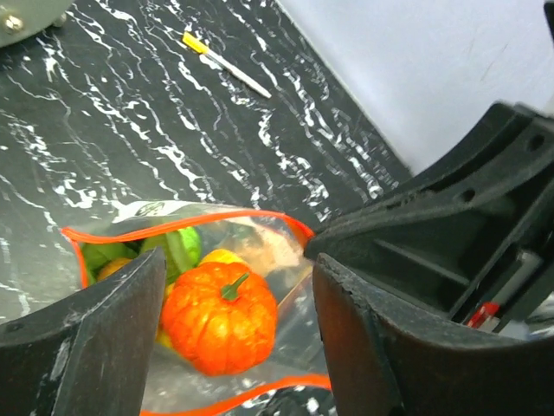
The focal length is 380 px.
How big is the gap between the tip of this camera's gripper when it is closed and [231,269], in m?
0.098

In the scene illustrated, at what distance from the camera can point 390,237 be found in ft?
0.626

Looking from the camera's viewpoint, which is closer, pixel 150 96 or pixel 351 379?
pixel 351 379

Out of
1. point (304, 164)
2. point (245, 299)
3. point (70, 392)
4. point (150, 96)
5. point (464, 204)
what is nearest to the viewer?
point (70, 392)

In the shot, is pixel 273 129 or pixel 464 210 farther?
pixel 273 129

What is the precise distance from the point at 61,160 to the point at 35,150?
2.9 centimetres

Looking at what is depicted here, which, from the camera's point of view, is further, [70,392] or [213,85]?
[213,85]

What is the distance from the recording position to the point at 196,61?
0.563 metres

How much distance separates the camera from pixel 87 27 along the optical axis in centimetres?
48.3

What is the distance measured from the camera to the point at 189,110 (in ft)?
1.720

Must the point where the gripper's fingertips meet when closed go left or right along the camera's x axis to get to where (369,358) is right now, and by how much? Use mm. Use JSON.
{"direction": "right", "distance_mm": 36}

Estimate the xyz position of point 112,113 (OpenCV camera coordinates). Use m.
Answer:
(-0.209, -0.120, 0.460)

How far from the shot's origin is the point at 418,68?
0.679 meters

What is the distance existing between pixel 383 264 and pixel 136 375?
0.135m

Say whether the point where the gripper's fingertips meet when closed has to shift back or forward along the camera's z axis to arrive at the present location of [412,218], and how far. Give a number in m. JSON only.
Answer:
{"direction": "forward", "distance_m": 0.035}

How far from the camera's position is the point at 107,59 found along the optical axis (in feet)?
1.586

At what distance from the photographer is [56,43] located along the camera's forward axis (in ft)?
1.481

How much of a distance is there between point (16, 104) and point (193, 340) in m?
0.365

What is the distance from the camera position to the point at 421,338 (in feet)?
0.216

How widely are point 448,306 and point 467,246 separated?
0.032m

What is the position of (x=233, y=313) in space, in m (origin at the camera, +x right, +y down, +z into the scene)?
(-0.027, 0.064, 0.226)

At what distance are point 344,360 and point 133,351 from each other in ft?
0.195

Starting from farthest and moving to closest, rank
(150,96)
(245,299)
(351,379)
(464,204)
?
(150,96) → (245,299) → (464,204) → (351,379)

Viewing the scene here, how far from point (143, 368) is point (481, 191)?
154mm

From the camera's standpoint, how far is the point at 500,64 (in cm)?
60.8

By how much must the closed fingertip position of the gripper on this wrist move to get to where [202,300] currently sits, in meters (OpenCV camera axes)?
(-0.030, 0.037, 0.079)

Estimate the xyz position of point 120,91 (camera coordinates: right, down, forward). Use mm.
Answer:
(-207, -154, 477)
